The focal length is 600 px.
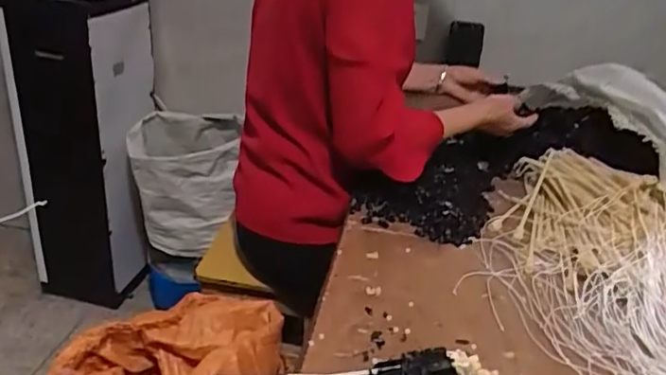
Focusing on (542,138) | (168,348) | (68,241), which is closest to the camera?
(168,348)

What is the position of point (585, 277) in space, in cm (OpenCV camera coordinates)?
(30.4, 10.9, 72.2)

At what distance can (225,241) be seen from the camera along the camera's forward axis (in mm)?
1369

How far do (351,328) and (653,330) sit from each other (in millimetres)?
331

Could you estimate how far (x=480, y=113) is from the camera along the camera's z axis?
94.3 centimetres

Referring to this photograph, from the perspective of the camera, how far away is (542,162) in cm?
98.0

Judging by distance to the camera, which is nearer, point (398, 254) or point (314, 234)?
point (398, 254)

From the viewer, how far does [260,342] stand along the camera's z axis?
31.28 inches

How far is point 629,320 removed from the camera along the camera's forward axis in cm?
67.0

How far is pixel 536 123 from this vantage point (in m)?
1.059

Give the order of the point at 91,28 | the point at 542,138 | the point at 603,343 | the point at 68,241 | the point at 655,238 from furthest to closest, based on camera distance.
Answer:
the point at 68,241 → the point at 91,28 → the point at 542,138 → the point at 655,238 → the point at 603,343

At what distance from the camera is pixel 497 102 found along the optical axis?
958 mm

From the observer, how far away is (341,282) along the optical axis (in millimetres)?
707

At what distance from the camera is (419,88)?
1107 millimetres

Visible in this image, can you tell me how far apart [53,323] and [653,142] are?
143.2cm

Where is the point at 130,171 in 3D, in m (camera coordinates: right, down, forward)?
(-0.452, -0.035, 1.336)

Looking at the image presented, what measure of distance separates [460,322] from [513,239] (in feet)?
0.680

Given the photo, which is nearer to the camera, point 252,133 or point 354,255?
point 354,255

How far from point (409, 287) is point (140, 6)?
931 millimetres

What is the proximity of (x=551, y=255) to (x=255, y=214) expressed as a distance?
461mm

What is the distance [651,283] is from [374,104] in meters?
0.412

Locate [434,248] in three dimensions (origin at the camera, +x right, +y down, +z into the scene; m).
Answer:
(0.136, 0.081, 0.800)

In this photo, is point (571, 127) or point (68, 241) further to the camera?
point (68, 241)
